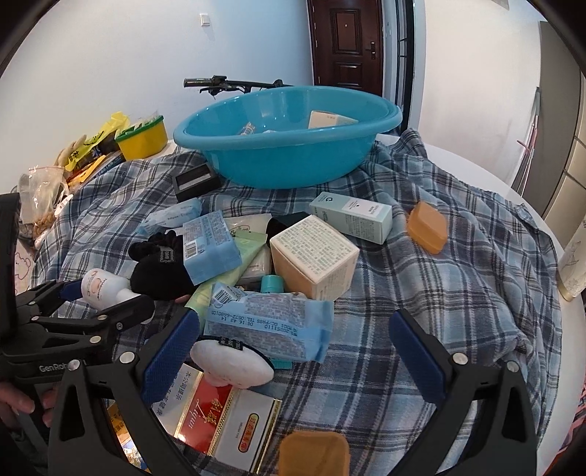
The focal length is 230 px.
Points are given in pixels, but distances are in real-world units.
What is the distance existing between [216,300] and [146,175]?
1.128ft

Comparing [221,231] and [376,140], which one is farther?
[376,140]

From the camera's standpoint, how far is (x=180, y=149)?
44.2 centimetres

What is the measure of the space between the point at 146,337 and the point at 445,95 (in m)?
1.679

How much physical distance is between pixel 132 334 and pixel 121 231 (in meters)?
0.148

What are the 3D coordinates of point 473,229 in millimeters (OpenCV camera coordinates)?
(203, -17, 191)

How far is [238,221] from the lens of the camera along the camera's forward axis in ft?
0.744

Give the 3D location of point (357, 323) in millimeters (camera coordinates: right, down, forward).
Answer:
(52, 62, 164)

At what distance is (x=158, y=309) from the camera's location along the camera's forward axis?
180 millimetres

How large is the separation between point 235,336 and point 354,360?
0.087 metres

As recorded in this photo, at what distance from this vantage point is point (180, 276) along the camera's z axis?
0.544ft

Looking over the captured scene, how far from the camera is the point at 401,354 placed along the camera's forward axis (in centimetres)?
8.7

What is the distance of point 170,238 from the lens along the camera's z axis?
19.9cm

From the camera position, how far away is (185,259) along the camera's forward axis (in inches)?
5.92

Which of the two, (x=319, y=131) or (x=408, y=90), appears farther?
(x=408, y=90)

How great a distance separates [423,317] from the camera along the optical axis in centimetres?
13.7

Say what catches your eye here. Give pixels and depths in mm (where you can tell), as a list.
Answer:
- white puff (231, 363): 102 mm
- blue wipes packet (267, 326): 121 mm
- dark brown panelled door (345, 40)
- white bottle (99, 287): 134 mm
- blue basin (289, 147)
- plaid cloth (439, 293): 140 mm

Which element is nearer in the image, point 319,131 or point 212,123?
point 319,131
